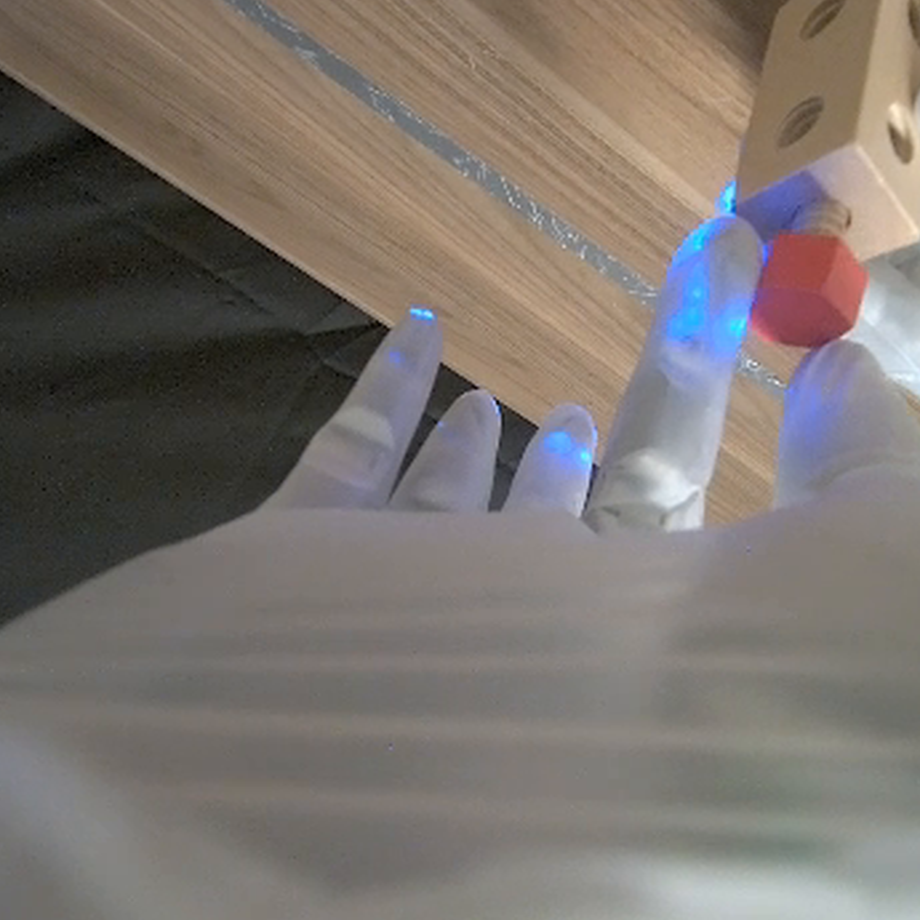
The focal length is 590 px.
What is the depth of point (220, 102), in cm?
41.6
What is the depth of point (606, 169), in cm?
32.2
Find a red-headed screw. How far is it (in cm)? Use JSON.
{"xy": [812, 284], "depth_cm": 12.2}
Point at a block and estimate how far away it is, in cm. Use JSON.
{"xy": [841, 86], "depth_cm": 12.9}
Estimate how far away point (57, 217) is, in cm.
51.5
